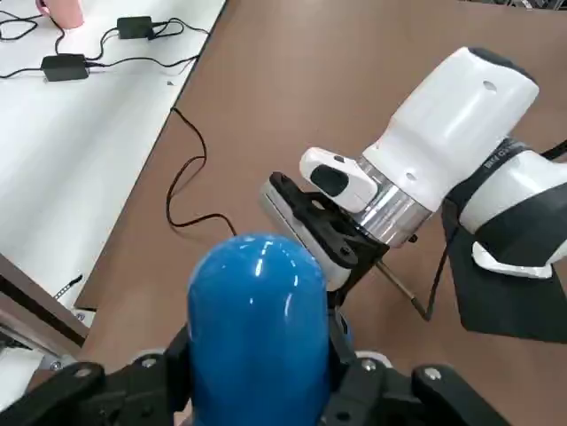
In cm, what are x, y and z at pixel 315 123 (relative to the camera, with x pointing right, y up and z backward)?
(6.3, 19.4, -70.9)

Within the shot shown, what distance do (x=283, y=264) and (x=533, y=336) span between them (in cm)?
49.0

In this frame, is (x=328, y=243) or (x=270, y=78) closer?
(x=328, y=243)

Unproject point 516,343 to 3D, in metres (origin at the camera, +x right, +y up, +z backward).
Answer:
(0.306, -0.167, -0.451)

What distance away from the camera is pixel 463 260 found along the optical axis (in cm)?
52.2

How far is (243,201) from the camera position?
0.58 metres

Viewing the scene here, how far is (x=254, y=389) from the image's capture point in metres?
0.12

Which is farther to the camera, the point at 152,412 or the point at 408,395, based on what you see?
the point at 408,395

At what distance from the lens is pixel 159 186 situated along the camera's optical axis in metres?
0.59

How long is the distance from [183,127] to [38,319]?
17.84 inches

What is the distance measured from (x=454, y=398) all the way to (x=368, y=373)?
0.074ft

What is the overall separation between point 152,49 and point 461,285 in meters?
0.88

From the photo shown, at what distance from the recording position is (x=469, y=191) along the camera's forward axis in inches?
12.80

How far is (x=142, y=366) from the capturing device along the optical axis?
4.07 inches

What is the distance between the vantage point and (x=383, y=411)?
0.08 m

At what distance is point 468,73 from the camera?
0.27m

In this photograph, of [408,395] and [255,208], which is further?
[255,208]

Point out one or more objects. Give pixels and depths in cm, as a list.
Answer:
- lampshade (257,319): 11.7 cm
